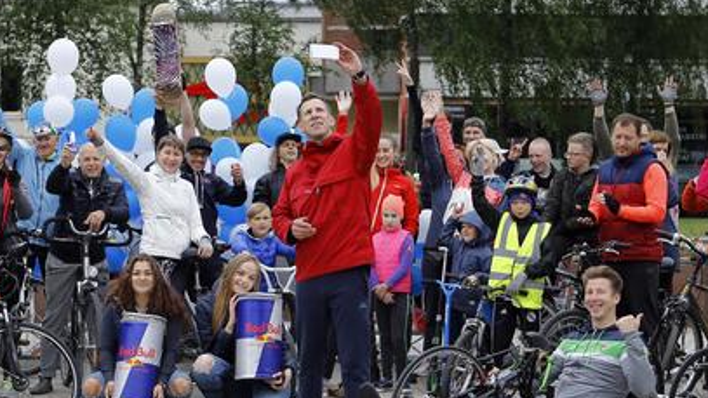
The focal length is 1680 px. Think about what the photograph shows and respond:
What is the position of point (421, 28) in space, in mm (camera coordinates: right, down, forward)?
(1653, -4172, 41241)

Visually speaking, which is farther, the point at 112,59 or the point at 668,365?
the point at 112,59

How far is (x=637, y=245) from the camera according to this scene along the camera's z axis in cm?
1152

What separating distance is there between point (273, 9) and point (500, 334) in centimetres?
3864

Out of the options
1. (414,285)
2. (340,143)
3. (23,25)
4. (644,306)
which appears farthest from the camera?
(23,25)

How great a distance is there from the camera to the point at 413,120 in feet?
53.2

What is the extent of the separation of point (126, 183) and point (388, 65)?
31.8m

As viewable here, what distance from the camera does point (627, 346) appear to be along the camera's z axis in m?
9.80

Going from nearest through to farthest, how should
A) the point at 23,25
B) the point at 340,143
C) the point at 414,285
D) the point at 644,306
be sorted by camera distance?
1. the point at 340,143
2. the point at 644,306
3. the point at 414,285
4. the point at 23,25

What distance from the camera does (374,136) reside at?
937 cm

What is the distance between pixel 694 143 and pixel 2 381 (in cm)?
4496

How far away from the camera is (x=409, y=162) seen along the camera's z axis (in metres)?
36.9

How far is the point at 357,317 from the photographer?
9813 millimetres

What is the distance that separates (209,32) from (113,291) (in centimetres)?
3808

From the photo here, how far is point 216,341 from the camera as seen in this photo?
1114cm

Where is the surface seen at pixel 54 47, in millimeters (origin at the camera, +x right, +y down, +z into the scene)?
(-3265, -1655, 18149)

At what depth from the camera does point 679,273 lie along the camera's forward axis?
16.6 m

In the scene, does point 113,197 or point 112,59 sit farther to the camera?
point 112,59

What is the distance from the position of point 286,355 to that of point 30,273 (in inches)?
144

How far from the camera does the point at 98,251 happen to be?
12.6 metres

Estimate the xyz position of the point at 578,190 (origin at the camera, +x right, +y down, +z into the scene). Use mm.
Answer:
(1589, -62, 12042)

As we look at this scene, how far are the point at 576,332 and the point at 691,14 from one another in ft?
108

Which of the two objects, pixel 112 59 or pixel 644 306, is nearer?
pixel 644 306
